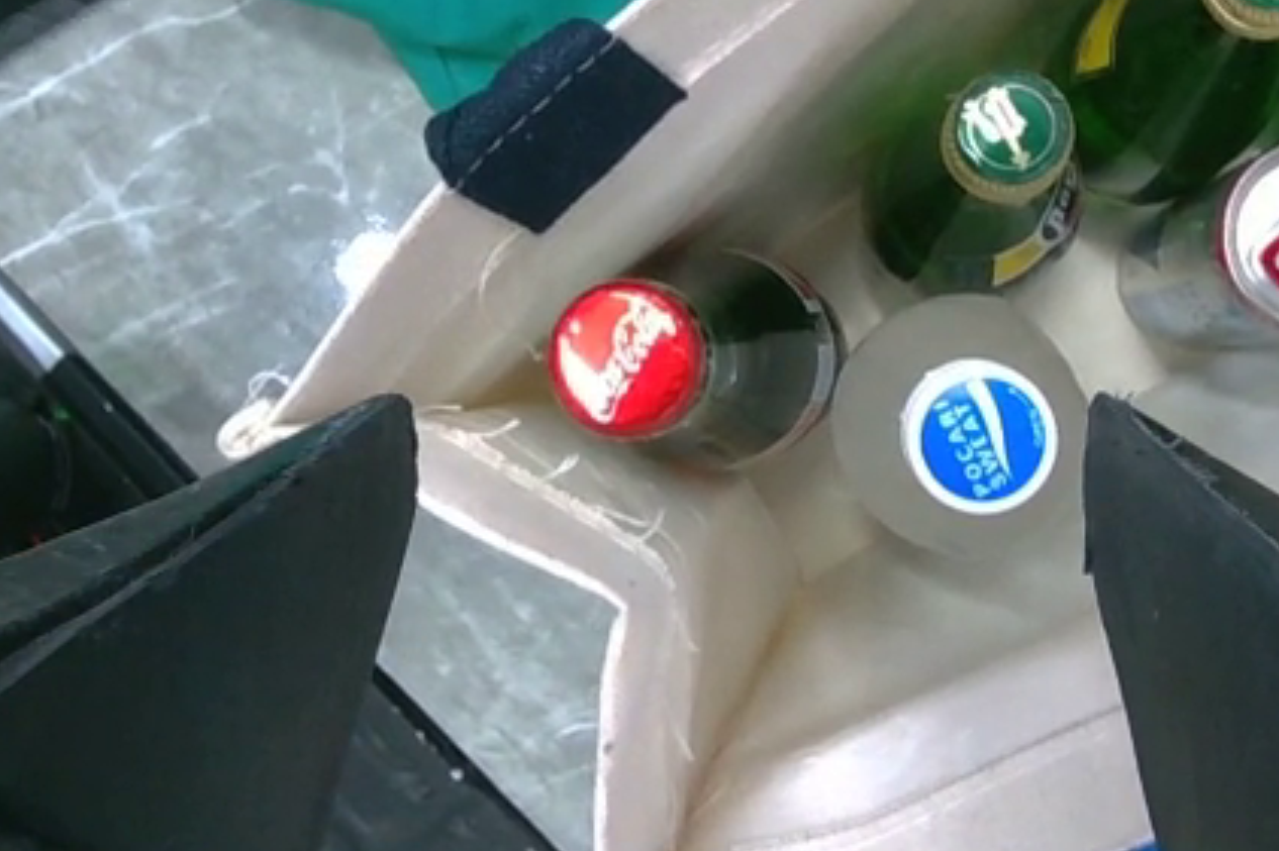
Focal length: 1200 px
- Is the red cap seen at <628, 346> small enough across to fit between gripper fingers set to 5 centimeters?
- yes
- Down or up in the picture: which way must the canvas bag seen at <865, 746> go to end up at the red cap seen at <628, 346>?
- up
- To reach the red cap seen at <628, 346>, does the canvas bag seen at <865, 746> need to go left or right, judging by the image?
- left
